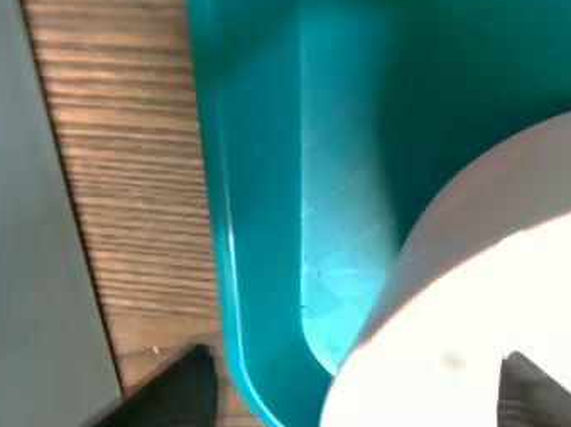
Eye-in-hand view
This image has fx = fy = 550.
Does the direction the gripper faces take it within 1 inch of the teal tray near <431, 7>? Nope.
